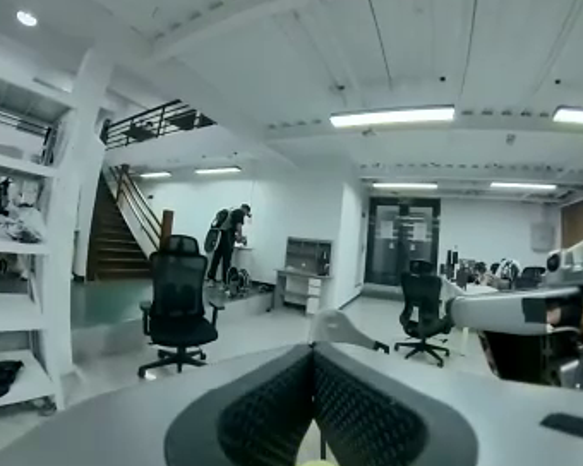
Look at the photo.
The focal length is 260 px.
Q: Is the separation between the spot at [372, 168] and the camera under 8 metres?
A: Yep
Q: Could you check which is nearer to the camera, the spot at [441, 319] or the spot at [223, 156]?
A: spot at [441, 319]
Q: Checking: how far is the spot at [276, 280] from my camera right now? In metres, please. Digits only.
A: 4.6
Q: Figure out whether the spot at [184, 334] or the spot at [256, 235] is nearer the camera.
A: spot at [184, 334]
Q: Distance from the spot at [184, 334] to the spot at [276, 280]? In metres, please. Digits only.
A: 2.8
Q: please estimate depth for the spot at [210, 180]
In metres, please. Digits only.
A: 5.7
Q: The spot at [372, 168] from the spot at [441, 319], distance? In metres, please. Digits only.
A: 3.3
